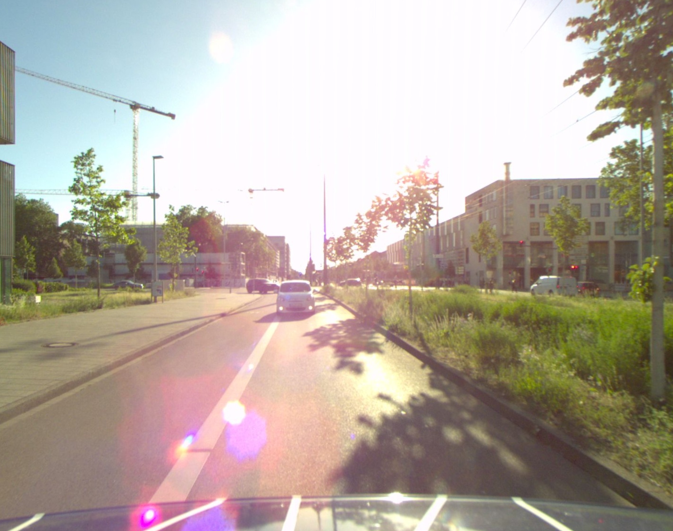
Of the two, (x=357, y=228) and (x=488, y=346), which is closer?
(x=488, y=346)

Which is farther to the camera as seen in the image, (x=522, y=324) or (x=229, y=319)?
(x=229, y=319)

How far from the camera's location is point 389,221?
14539 millimetres

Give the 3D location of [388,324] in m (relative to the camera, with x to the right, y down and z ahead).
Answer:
(1.28, 1.54, 11.26)

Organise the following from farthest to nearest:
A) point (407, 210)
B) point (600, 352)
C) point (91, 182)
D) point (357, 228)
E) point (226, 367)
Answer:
1. point (357, 228)
2. point (91, 182)
3. point (407, 210)
4. point (226, 367)
5. point (600, 352)

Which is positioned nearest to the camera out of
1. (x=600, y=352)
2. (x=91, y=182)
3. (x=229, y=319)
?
(x=600, y=352)

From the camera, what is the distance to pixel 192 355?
9.41 m

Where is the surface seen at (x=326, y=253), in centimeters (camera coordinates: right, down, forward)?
(-131, -118, 4471)

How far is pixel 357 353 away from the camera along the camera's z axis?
31.1 ft

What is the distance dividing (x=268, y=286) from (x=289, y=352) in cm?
3872

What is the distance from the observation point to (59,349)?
925cm

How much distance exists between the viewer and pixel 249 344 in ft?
35.4

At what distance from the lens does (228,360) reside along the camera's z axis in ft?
28.8

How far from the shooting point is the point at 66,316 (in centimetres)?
1576

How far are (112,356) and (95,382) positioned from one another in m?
1.89

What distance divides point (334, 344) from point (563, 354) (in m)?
5.37

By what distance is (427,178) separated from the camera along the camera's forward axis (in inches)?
560

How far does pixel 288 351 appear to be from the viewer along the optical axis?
979 cm

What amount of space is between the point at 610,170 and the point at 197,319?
40298 millimetres

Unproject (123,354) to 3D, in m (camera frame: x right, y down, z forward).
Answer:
(-4.62, 1.92, 8.81)

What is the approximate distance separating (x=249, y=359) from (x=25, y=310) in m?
10.8

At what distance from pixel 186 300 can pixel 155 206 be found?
669cm

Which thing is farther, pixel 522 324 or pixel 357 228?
pixel 357 228
